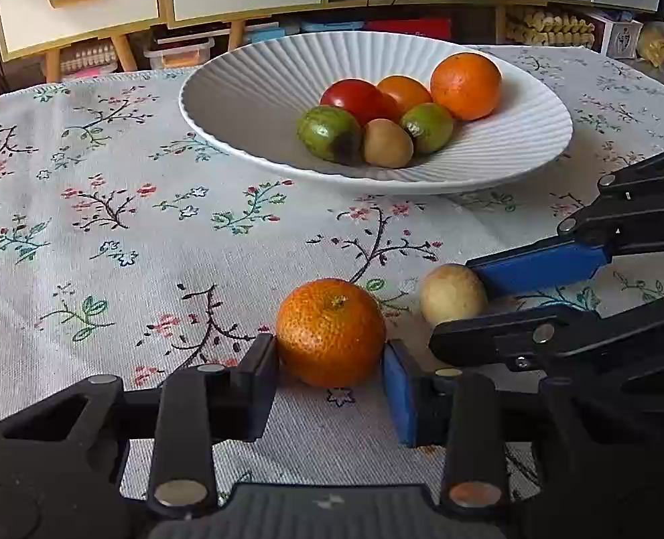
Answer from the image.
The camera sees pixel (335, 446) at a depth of 15 centimetres.
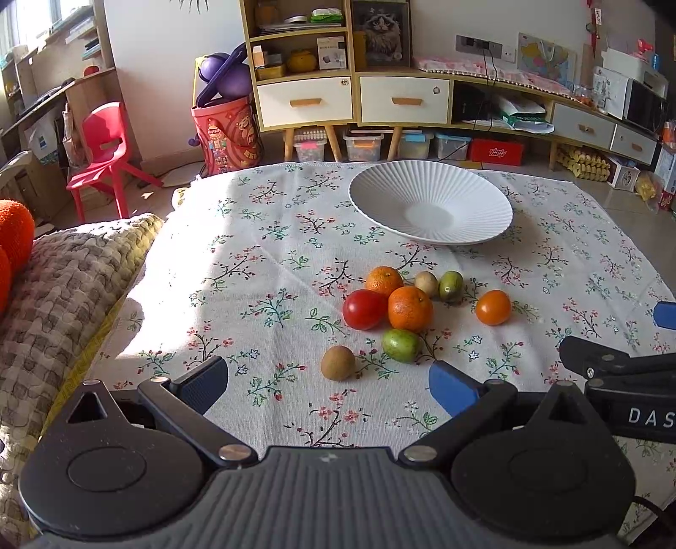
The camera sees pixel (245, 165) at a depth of 126 centimetres.
